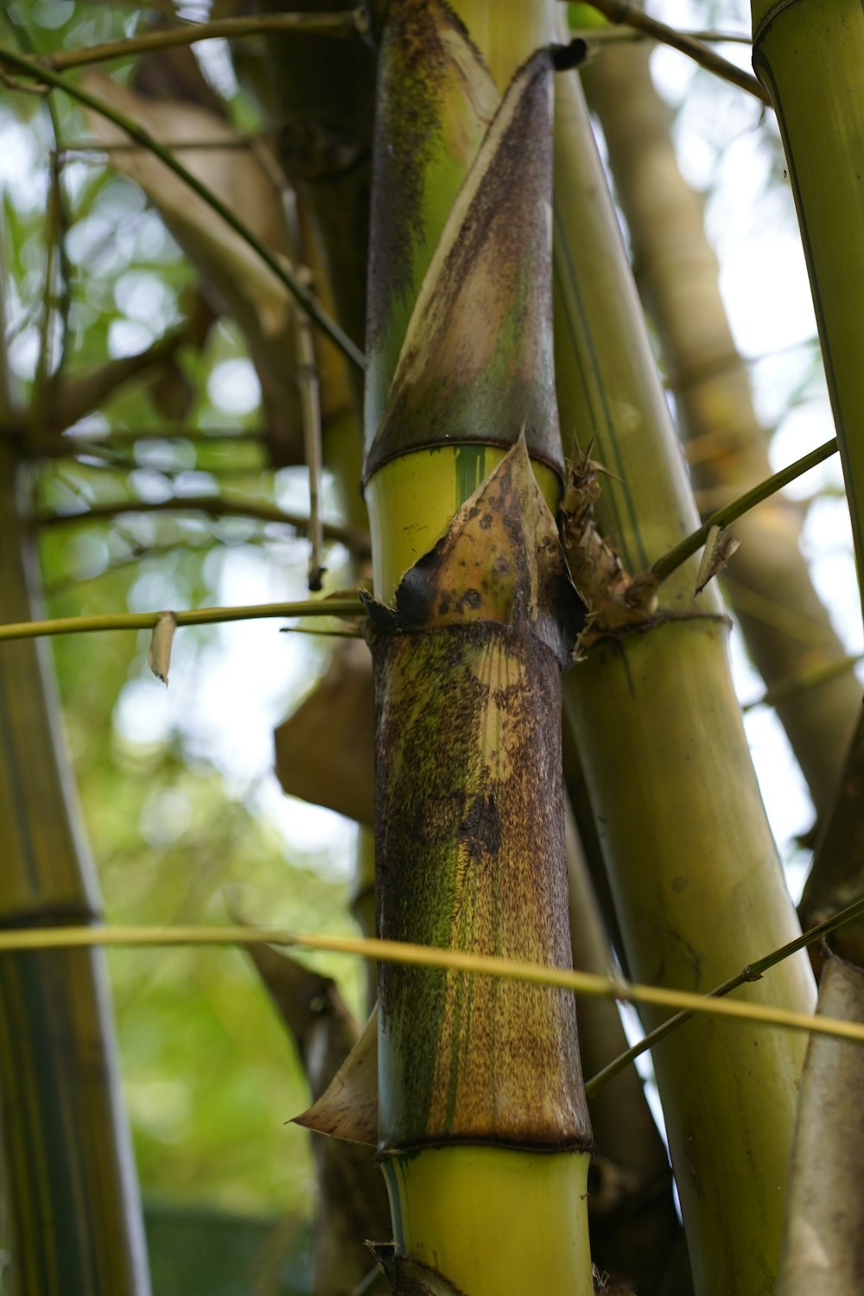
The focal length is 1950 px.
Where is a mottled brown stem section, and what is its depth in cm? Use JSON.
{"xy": [474, 829], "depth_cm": 62.9}
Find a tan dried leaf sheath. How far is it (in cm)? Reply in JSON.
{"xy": [600, 562], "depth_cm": 71.1}
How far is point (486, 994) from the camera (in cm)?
61.3
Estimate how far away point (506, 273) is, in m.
0.702
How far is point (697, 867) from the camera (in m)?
0.728
